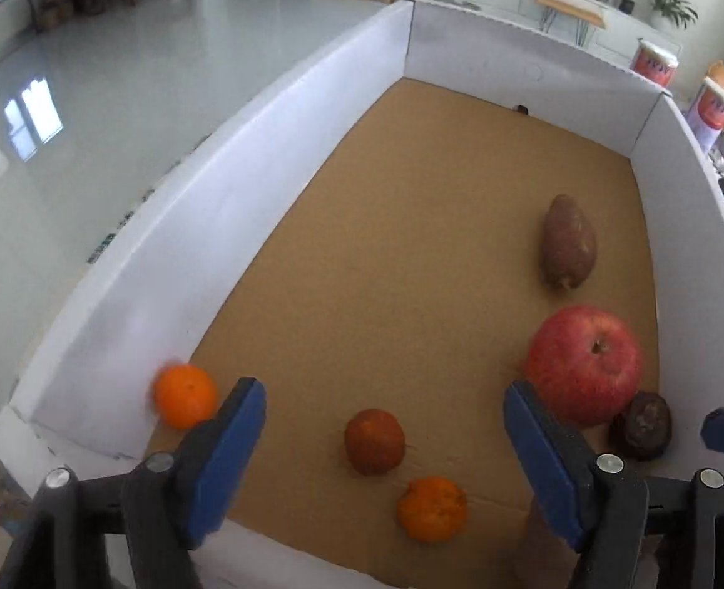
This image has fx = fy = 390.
Can you estimate how far the mottled orange at (431, 507) is from the brown sweet potato at (569, 242), in inches? Answer in a sentence.
It's about 6.7 in.
What's the as-the-crow-flies distance from the big red apple at (584, 362) to the bright orange at (185, 395), in inches? Tell me briefly.
About 7.2 in apart.
What's the distance from my viewpoint to the mottled orange at (431, 507), in inches? Answer in a sentence.
It's roughly 5.6 in from the lens.
Which is closer to the camera if you compare the brown sweet potato at (569, 242) and the big red apple at (584, 362)? Answer in a sentence.
The big red apple is closer.
Let me know whether the bright orange at (185, 395) is farther from the camera than 10 in.
No
